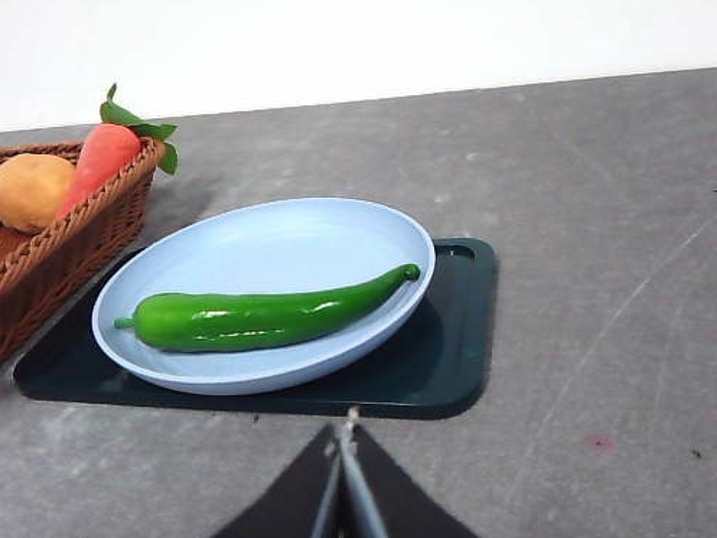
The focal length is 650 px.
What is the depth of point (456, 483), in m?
0.27
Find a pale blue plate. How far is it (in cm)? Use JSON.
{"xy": [302, 238], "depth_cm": 44.1}
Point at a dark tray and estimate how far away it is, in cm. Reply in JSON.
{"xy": [455, 332], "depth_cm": 34.7}
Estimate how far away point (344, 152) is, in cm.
61.0
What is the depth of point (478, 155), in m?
0.55
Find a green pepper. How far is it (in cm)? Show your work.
Position in the image: (267, 318)
Edges: (134, 330), (386, 300)
Size in pixels = sqrt((386 - 134)^2 + (330 - 300)^2) = 254 px
Real size ≈ 13.7 cm
Distance = focal length * real size / size in pixels = 650 * 13.7 / 254 = 35.1 cm
